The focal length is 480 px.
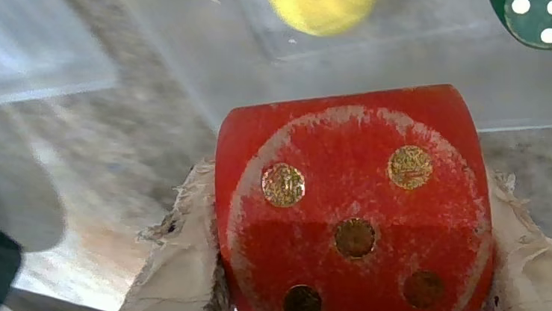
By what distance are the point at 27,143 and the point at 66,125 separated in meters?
0.113

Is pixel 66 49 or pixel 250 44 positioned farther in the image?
pixel 66 49

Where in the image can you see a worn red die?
[354, 226]

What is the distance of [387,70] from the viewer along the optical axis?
0.346m

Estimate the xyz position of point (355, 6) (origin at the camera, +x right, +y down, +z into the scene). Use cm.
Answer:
(4.3, -7.9, 26.2)

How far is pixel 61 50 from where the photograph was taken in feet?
1.596

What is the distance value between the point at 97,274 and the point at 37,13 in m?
0.606

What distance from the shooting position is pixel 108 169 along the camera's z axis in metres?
0.614

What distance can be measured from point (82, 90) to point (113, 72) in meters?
0.066

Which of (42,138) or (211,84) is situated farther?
(42,138)

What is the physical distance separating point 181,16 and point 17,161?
1.469 feet

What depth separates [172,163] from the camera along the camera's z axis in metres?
0.543

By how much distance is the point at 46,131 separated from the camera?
2.005ft

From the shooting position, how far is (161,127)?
1.660 feet

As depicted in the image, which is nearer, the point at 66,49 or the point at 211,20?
the point at 211,20

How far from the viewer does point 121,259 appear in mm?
822

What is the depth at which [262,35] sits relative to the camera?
0.371 m

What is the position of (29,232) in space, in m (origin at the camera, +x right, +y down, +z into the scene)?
(-0.453, 0.143, 0.903)
